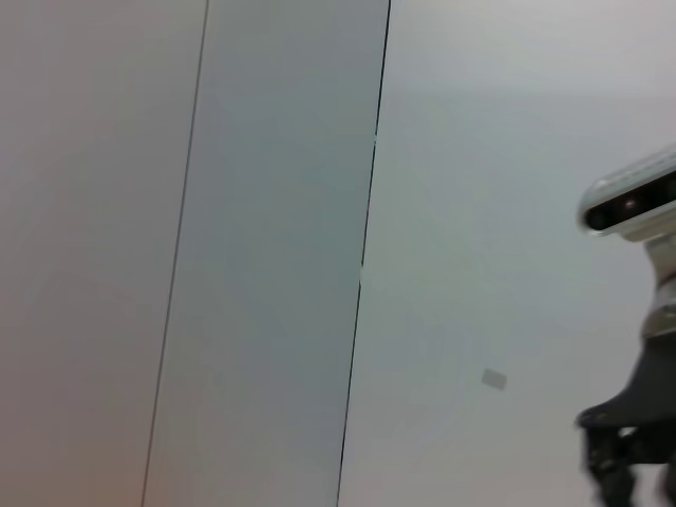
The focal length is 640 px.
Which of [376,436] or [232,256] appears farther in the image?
[376,436]

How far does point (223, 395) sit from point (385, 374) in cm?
32.1

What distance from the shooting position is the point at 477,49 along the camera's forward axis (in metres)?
0.901

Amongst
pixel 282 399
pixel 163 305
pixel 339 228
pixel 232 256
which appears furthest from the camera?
pixel 339 228

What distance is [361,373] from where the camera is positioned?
2.980 ft

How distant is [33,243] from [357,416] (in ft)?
1.899

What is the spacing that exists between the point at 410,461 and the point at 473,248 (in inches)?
11.78

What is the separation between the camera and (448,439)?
33.70 inches

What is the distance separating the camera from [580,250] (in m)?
0.822

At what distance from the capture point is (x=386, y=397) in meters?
0.892

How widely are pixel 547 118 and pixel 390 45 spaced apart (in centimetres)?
25.2

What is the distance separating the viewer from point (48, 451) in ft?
1.477

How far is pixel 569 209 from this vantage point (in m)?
0.831

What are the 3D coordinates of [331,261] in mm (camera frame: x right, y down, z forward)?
(0, 7, 834)

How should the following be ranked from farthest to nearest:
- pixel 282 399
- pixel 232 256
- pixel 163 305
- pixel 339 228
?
pixel 339 228
pixel 282 399
pixel 232 256
pixel 163 305

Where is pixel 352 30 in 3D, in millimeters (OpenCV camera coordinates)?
(28, -295, 843)

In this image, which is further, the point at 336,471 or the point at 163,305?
the point at 336,471

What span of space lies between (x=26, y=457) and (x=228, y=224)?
0.889ft

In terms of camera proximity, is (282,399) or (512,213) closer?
(282,399)

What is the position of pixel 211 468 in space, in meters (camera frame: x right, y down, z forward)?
(-0.115, 0.204, 0.623)

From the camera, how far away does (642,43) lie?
2.707 feet

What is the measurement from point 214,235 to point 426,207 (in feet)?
1.264

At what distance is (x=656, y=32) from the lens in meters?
0.821
